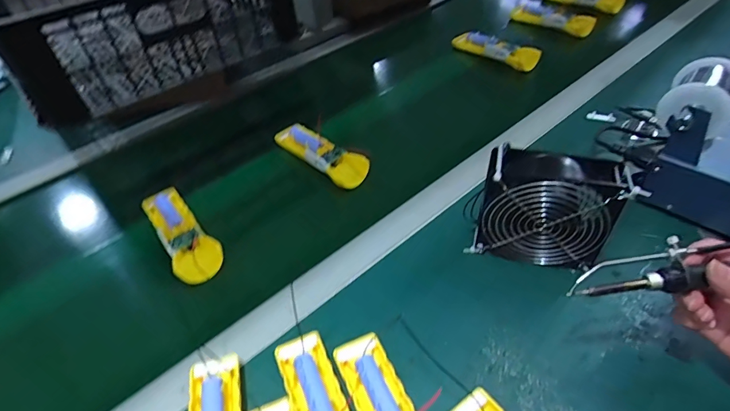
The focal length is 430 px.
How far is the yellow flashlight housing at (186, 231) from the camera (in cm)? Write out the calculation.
Edges: (164, 189), (208, 280)
True size ≈ 12.3 cm
Apparent size = √((208 − 164)² + (280 − 189)²) = 101 px
Distance = focal length × true size / apparent size = 430 × 12.3 / 101 = 52.4 cm
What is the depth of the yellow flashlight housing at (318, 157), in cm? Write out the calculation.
Edges: (276, 134), (366, 178)
True size ≈ 14.3 cm
Apparent size = √((366 − 276)² + (178 − 134)²) = 100 px
Distance = focal length × true size / apparent size = 430 × 14.3 / 100 = 61.5 cm
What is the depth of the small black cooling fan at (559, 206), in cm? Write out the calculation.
Edges: (483, 188), (621, 213)
True size ≈ 14.3 cm
Apparent size = √((621 − 483)² + (213 − 188)²) = 140 px
Distance = focal length × true size / apparent size = 430 × 14.3 / 140 = 43.9 cm
